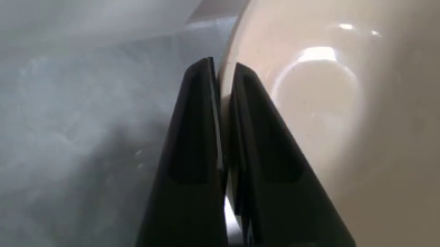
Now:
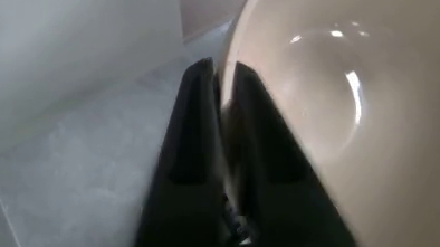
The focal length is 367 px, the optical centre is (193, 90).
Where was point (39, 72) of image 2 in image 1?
[69, 9]
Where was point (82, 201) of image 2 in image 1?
[35, 141]
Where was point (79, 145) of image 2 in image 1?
[48, 88]
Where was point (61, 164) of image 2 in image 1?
[25, 101]
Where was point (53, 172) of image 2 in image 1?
[14, 106]
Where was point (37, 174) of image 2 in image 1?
out of view
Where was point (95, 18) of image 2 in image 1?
out of view
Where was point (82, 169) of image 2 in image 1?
[44, 111]
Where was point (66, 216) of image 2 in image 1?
[15, 151]
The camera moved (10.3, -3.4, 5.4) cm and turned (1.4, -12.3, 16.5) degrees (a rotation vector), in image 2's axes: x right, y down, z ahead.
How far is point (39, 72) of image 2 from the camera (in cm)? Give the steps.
In image 1: (69, 9)
Lens distortion: small
Without the rotation = (69, 9) rotated by (-1.4, 12.3, -16.5) degrees = (136, 48)
Shift in x = 136 - 39 = 97 px
Pixels from centre = 136 - 193 = -57 px
Depth = (focal length · move right - pixels from centre · move ahead) / shift = (367 · 10.3 - (-57) · 5.4) / 97 = (3780.1 - (-307.8)) / 97 = 4087.9 / 97 = 42.1 cm
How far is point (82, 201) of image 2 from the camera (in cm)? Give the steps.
In image 1: (35, 141)
Lens distortion: small
Without the rotation = (35, 141) rotated by (-1.4, 12.3, -16.5) degrees = (141, 176)
Shift in x = 141 - 82 = 59 px
Pixels from centre = 141 - 193 = -52 px
Depth = (focal length · move right - pixels from centre · move ahead) / shift = (367 · 10.3 - (-52) · 5.4) / 59 = (3780.1 - (-280.8)) / 59 = 4060.9 / 59 = 68.8 cm
